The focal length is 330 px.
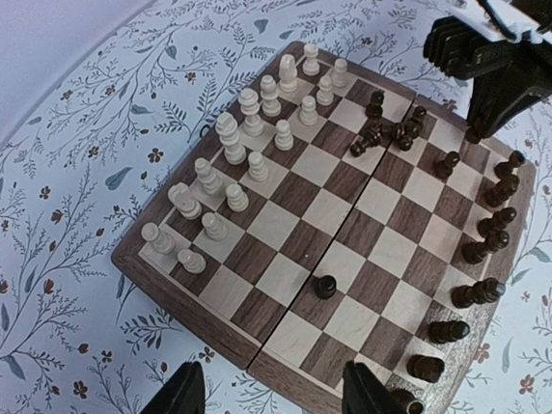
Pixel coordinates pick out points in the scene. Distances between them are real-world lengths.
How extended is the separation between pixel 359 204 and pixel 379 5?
12.57 inches

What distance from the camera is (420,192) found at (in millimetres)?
249

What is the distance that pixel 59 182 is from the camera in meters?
0.308

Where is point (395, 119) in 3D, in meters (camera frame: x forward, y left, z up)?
(0.277, -0.107, 0.079)

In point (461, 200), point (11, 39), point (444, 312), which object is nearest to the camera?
point (444, 312)

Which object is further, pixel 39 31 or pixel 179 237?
pixel 39 31

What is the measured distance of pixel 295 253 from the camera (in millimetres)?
238

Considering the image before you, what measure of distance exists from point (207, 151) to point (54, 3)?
1.096 ft

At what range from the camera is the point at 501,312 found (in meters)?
0.230

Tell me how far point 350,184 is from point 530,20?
7.08 inches

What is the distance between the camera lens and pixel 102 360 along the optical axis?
9.34 inches

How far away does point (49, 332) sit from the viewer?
24.7 cm

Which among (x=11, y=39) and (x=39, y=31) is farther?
(x=39, y=31)

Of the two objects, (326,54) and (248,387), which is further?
(326,54)

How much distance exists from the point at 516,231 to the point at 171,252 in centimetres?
28.9

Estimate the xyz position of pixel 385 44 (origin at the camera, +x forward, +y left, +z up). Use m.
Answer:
(0.351, -0.132, 0.196)

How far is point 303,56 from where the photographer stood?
0.314 metres

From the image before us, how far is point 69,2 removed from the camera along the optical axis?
0.336m

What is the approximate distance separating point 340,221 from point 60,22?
45.3 cm

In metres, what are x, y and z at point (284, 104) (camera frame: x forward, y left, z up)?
(0.291, -0.008, 0.093)

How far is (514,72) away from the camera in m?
0.172

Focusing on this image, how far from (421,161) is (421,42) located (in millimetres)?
198

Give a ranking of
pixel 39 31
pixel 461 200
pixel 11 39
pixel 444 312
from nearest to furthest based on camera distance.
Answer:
1. pixel 444 312
2. pixel 461 200
3. pixel 11 39
4. pixel 39 31
